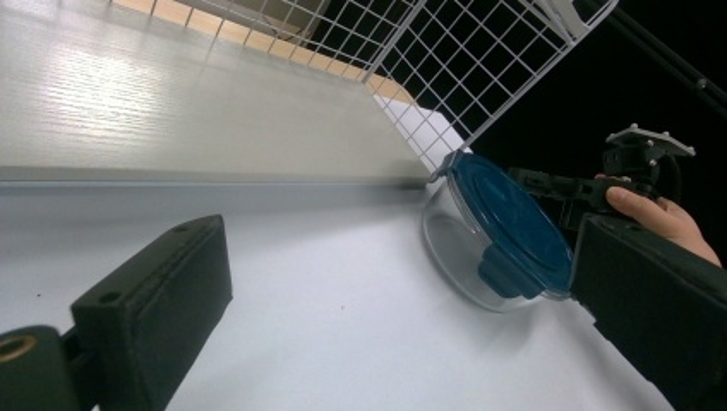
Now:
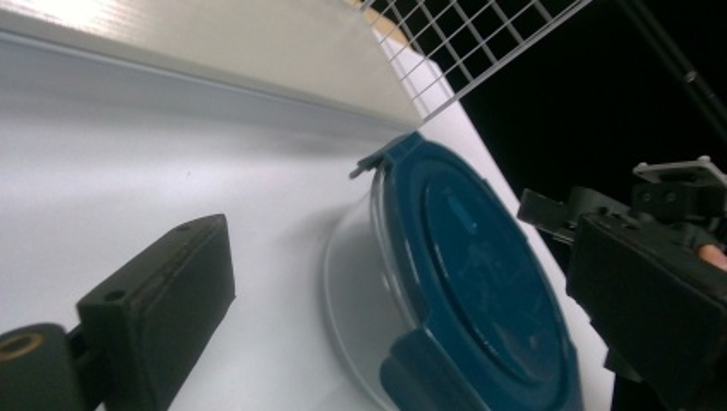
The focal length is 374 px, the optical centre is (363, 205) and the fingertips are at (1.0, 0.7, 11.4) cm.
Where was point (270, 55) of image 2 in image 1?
[284, 148]
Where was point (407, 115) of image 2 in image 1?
[415, 173]
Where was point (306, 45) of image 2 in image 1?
[314, 130]
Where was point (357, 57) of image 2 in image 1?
[362, 128]
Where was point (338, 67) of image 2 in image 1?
[346, 143]
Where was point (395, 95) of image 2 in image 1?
[402, 156]
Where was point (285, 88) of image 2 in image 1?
[300, 175]
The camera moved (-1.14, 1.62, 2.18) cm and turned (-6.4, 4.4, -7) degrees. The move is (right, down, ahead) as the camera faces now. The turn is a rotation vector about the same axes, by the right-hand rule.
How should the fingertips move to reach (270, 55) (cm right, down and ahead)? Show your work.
Match in image 1: (284, 148)
Lens distortion: small
With the camera's turn undone = (284, 148) rotated by (6.4, -4.4, 7) degrees = (262, 91)
Parallax in y = 91 - 55 = 36 px
Pixels from centre = 91 - 205 = -114 px
Depth = (focal length · move down - pixels from centre · move ahead) / parallax = (374 · 1.62 - (-114) · 2.18) / 36 = (605.88 - (-248.52)) / 36 = 854.4 / 36 = 23.7 cm
Right of the camera = (x - centre x) · depth / focal length = (270 - 363) · 23.7 / 374 = -5.9 cm
Down from the camera = (y - centre y) · depth / focal length = (55 - 205) · 23.7 / 374 = -9.5 cm
Offset = (right, down, depth) - fingertips = (-5.9, -9.5, 23.7) - (1.0, 0.7, 11.4) = (-6.9, -10.2, 12.3) cm
Would closing now pinch that exact spot? no
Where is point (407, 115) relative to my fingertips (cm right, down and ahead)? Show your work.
Match in image 1: (415, 173)
Lens distortion: small
With the camera's turn undone = (415, 173) rotated by (6.4, -4.4, 7) degrees = (393, 136)
Parallax in y = 136 - 115 = 21 px
Pixels from centre = 136 - 205 = -69 px
Depth = (focal length · move down - pixels from centre · move ahead) / parallax = (374 · 1.62 - (-69) · 2.18) / 21 = (605.88 - (-150.42)) / 21 = 756.3 / 21 = 36.0 cm
Right of the camera = (x - centre x) · depth / focal length = (407 - 363) · 36.0 / 374 = 4.2 cm
Down from the camera = (y - centre y) · depth / focal length = (115 - 205) · 36.0 / 374 = -8.7 cm
Offset = (right, down, depth) - fingertips = (4.2, -8.7, 36.0) - (1.0, 0.7, 11.4) = (3.2, -9.4, 24.6) cm
Would closing now pinch that exact spot? no
